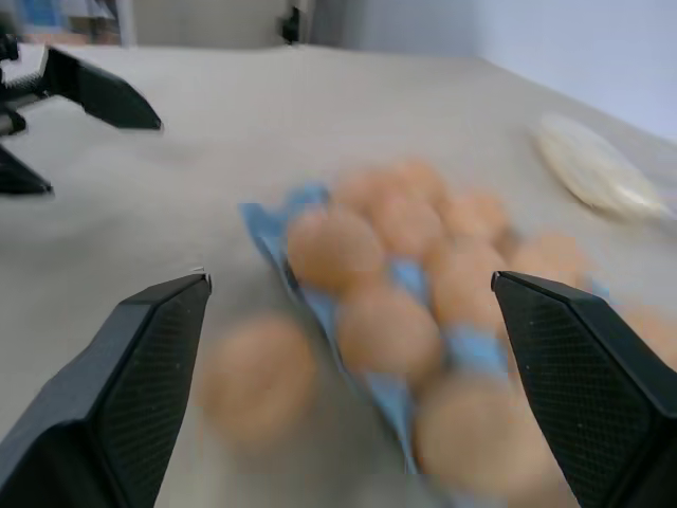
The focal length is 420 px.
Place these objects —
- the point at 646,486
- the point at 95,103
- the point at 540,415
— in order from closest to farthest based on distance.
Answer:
the point at 646,486 < the point at 540,415 < the point at 95,103

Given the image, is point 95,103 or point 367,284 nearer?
point 367,284

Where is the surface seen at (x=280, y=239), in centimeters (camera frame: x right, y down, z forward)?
(-2.5, -0.6, 20.3)

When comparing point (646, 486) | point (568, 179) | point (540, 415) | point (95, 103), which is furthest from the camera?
point (568, 179)

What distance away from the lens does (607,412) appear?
0.06m

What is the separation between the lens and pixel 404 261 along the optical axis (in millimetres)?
203

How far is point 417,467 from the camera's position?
0.459 ft

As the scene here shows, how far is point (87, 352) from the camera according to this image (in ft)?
0.21

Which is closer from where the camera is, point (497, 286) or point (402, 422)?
point (497, 286)

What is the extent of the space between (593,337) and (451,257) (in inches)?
5.25

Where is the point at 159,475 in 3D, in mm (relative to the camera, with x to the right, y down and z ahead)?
(-30, 38, 71)

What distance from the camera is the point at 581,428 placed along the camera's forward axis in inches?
2.71

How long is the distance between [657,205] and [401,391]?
336 millimetres

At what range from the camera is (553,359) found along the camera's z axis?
7.6 centimetres

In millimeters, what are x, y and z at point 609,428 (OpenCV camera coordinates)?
(42, 27, 63)

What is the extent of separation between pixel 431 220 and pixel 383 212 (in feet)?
0.08

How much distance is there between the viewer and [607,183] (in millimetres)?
355

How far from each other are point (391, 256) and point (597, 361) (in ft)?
0.47

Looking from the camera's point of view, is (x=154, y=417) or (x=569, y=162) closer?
(x=154, y=417)

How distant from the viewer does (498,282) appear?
0.10m

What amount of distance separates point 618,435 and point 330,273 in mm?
125

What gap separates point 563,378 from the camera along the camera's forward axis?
73 millimetres

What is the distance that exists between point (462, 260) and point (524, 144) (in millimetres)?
329
